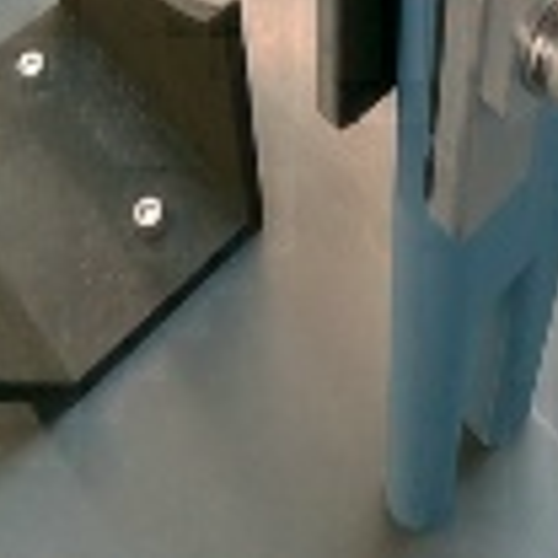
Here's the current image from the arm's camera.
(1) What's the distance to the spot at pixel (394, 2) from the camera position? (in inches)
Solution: 5.7 in
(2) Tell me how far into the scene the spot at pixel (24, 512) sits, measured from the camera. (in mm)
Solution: 257 mm
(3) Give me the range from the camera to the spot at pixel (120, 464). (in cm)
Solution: 26.1 cm
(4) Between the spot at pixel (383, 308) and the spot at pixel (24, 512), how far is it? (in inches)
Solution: 4.8 in
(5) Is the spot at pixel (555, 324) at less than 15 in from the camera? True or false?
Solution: true
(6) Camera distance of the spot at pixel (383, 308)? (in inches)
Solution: 11.0 in
